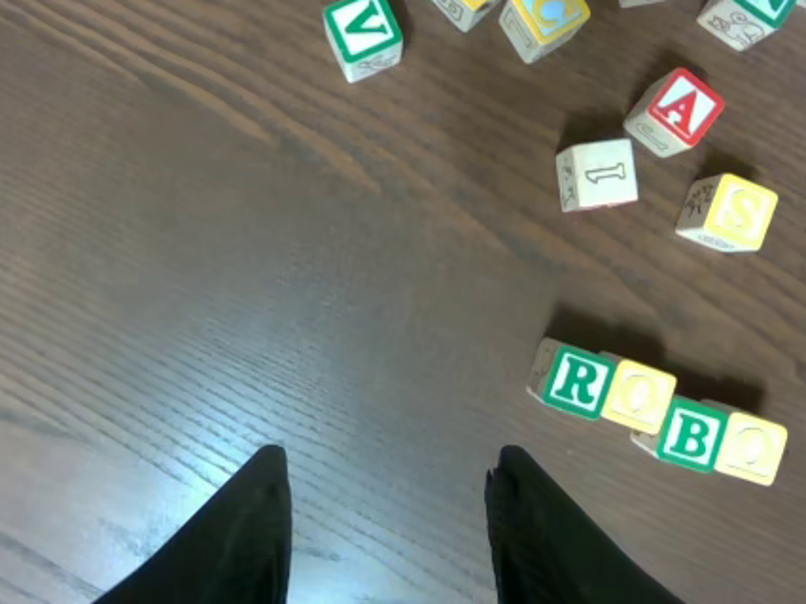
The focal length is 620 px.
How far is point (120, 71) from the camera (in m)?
0.321
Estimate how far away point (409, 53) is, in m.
0.323
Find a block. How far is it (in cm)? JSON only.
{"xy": [752, 0], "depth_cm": 29.6}
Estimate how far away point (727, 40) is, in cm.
32.3
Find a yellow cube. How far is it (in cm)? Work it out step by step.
Location: (755, 436)
Endpoints: (743, 477), (761, 419)
Size in the image = √((761 − 743)² + (477 − 419)²) = 61 px
Real size ≈ 2.9 cm
Distance from the camera = focal length × real size ÷ size in the image = 620 × 2.9 ÷ 61 = 29.5 cm
